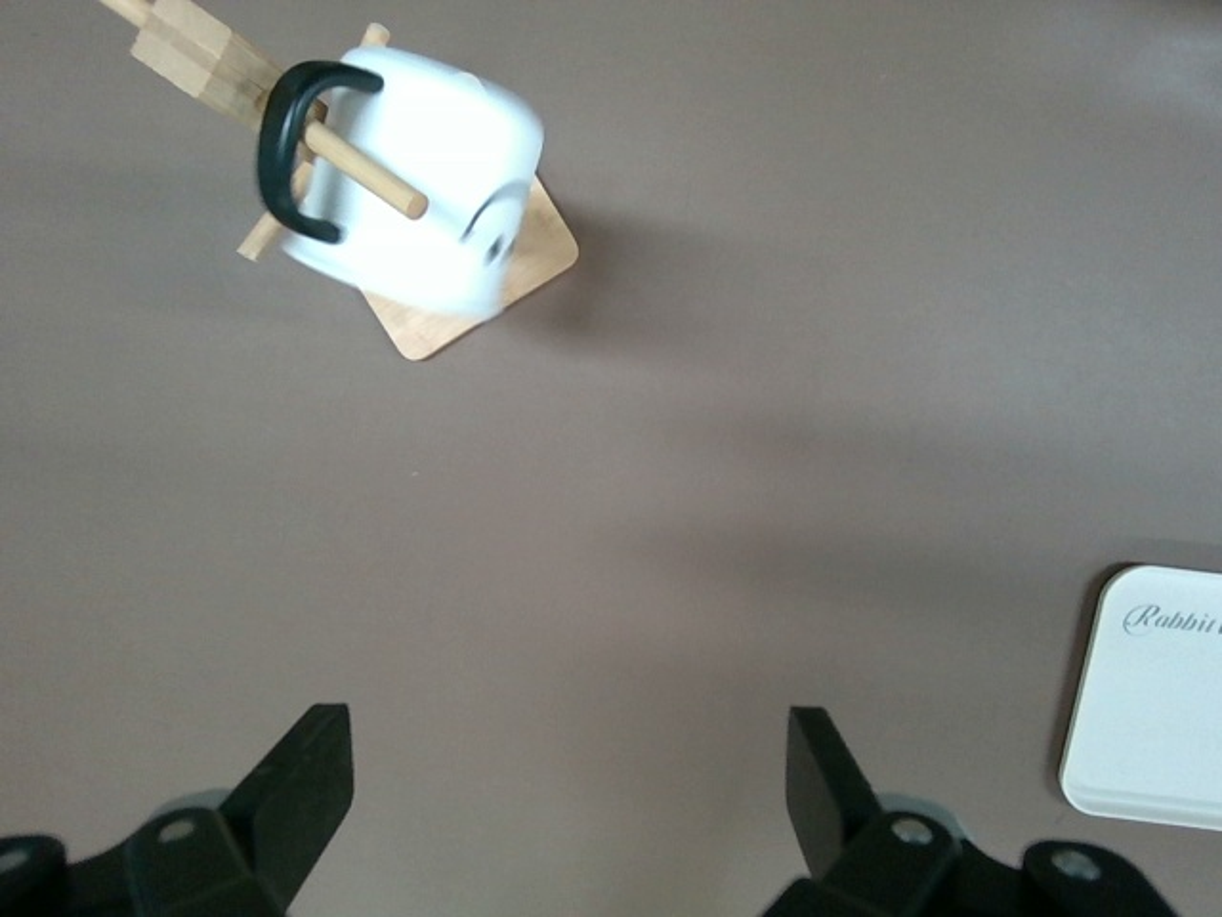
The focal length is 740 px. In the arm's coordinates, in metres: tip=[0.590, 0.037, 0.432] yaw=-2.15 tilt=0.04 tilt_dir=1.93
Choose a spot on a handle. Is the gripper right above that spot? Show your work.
Handle: pixel (291, 100)
Where the gripper would land: (617, 478)
Gap right in the picture ≈ -0.103 m
Gap up in the picture ≈ 0.180 m
Picture right, in the arm's axes = (cos(yaw), sin(yaw)) = (cos(-2.15), sin(-2.15)) = (-0.547, -0.837)
Picture up, in the arm's axes = (-sin(yaw), cos(yaw)) = (0.837, -0.547)
Move = gap right × picture right + gap up × picture up = -0.103 × (-0.547, -0.837) + 0.180 × (0.837, -0.547) = (0.207, -0.012) m
Goal = tip + move = (0.590, 0.037) + (0.207, -0.012) = (0.797, 0.025) m
Distance to move = √(0.207² + (-0.012)²) = 0.207 m
Lined up (within 0.02 m)? 0.207 ≥ 0.02, so no
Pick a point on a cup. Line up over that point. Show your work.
Cup: pixel (461, 138)
Where the gripper would land: (617, 478)
Gap right in the picture ≈ -0.050 m
Gap up in the picture ≈ 0.173 m
Picture right, in the arm's axes = (cos(yaw), sin(yaw)) = (cos(-2.15), sin(-2.15)) = (-0.547, -0.837)
Picture up, in the arm's axes = (-sin(yaw), cos(yaw)) = (0.837, -0.547)
Move = gap right × picture right + gap up × picture up = -0.050 × (-0.547, -0.837) + 0.173 × (0.837, -0.547) = (0.172, -0.053) m
Goal = tip + move = (0.590, 0.037) + (0.172, -0.053) = (0.762, -0.016) m
Distance to move = √(0.172² + (-0.053)²) = 0.180 m
Already lined up (within 0.02 m)? 0.180 ≥ 0.02, so no
